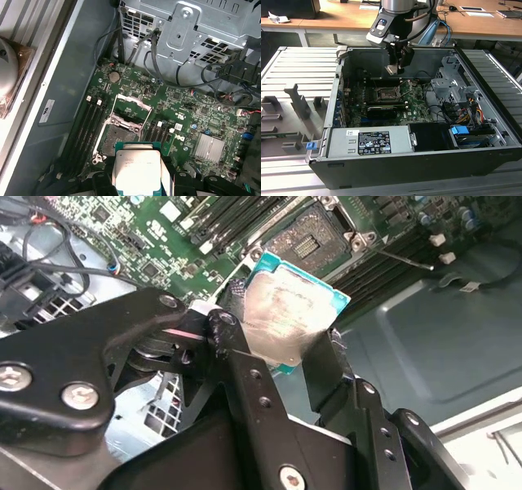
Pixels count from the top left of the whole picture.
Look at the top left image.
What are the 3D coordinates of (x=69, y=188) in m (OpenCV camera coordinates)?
(-0.036, 0.052, 0.095)

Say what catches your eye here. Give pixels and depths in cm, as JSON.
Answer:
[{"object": "cpu cover", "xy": [132, 108], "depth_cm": 30.6}, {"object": "silver heatsink", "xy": [210, 147], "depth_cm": 29.0}]

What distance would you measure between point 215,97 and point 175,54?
0.128m

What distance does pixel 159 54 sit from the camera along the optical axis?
230 mm

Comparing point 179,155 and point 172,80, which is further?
point 172,80

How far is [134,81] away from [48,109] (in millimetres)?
162

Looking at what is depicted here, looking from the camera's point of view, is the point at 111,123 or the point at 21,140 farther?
the point at 111,123

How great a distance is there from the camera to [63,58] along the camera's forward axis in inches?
7.42

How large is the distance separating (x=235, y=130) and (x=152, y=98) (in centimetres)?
16.6

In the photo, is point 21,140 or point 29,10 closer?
point 21,140

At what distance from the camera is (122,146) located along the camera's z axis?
0.160 m

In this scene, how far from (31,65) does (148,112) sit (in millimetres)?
263

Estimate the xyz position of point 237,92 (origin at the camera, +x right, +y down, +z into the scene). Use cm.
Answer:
(19.3, -1.2, 28.7)

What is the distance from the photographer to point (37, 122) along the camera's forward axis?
0.616 feet

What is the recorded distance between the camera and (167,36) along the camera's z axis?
0.231 metres

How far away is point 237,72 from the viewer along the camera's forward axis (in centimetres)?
23.2

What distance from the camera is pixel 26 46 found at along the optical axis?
331 mm

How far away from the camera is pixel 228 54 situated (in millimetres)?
260
